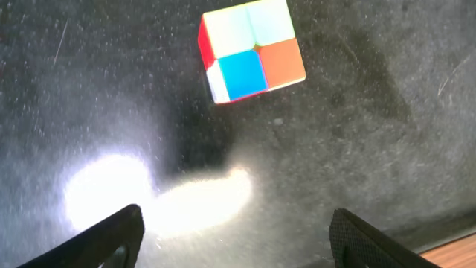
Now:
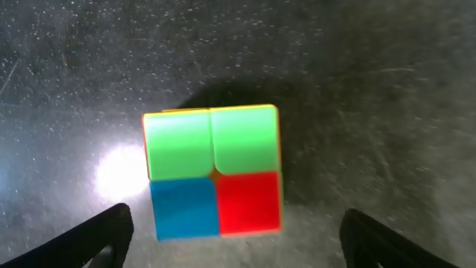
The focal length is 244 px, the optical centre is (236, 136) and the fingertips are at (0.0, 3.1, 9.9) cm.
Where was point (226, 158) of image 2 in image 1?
[262, 35]
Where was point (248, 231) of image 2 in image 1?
[285, 83]
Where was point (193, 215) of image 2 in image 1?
[249, 77]
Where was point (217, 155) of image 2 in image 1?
[256, 33]
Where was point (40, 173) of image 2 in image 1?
[104, 110]
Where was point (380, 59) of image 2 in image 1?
out of view
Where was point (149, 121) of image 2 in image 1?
[208, 18]
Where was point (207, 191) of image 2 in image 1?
[255, 59]
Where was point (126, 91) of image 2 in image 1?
[160, 31]
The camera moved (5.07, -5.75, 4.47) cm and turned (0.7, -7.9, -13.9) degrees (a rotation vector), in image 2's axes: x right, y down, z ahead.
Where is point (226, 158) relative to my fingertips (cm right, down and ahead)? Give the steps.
Match in image 1: (262, 35)
Lens distortion: small
Corrected for the turn = (262, 35) rotated by (-0.7, 7.9, 13.9) degrees = (320, 49)
Disparity in y = 49 - 158 = -109 px
Pixels from centre = 49 - 136 = -87 px
Depth = (focal length * move down - pixels from centre * move ahead) / disparity = (244 * (-5.75) - (-87) * 4.47) / (-109) = (-1403 - (-388.89)) / (-109) = -1014.11 / (-109) = 9.3 cm
Right of the camera = (x - centre x) * depth / focal length = (226 - 236) * 9.3 / 244 = -0.4 cm
Down from the camera = (y - centre y) * depth / focal length = (158 - 136) * 9.3 / 244 = 0.8 cm
Offset = (right, down, depth) - fingertips = (-0.4, 0.8, 9.3) - (0.0, 3.1, 9.9) = (-0.4, -2.3, -0.6) cm
Between the fingers? no
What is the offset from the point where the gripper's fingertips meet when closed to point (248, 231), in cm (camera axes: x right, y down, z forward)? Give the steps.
Match in image 1: (285, 83)
Lens distortion: small
Corrected for the turn = (285, 83) rotated by (-0.7, 7.9, 13.9) degrees = (332, 102)
Disparity in y = 102 - 231 = -129 px
Pixels from centre = 102 - 136 = -34 px
Depth = (focal length * move down - pixels from centre * move ahead) / disparity = (244 * (-5.75) - (-34) * 4.47) / (-129) = (-1403 - (-151.98)) / (-129) = -1251.02 / (-129) = 9.7 cm
Right of the camera = (x - centre x) * depth / focal length = (248 - 236) * 9.7 / 244 = 0.5 cm
Down from the camera = (y - centre y) * depth / focal length = (231 - 136) * 9.7 / 244 = 3.8 cm
Offset = (right, down, depth) - fingertips = (0.5, 3.8, 9.7) - (0.0, 3.1, 9.9) = (0.5, 0.7, -0.2) cm
Between the fingers? yes
